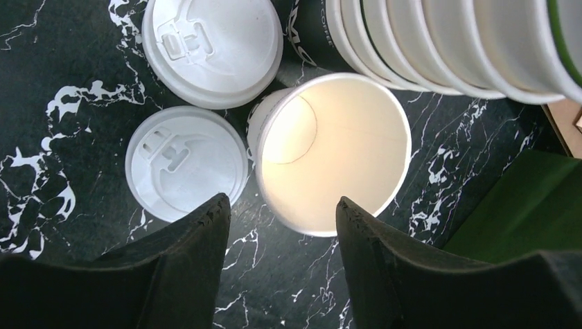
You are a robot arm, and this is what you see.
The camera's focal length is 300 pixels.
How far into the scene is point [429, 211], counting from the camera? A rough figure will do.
~34 cm
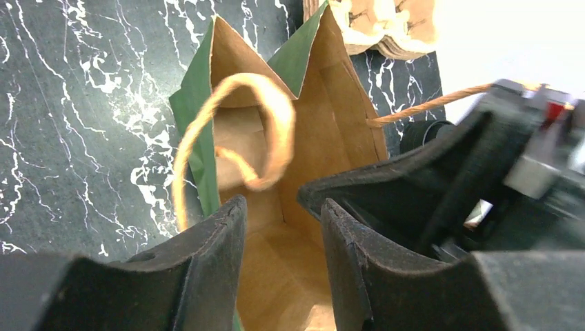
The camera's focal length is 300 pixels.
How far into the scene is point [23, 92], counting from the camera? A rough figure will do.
~31 cm
